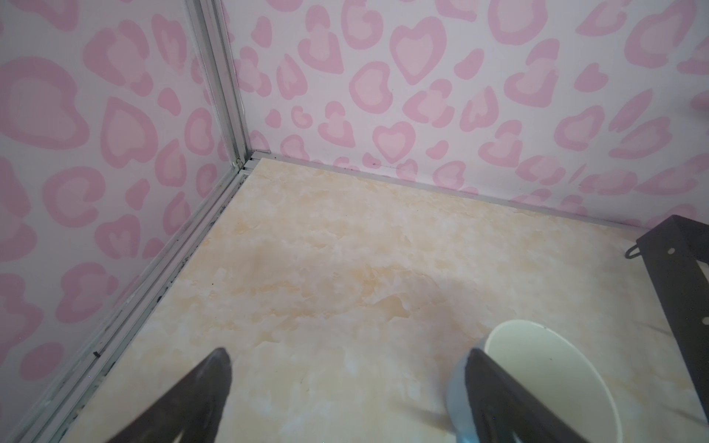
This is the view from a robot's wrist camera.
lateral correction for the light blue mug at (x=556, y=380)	right
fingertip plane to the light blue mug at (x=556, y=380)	6 cm
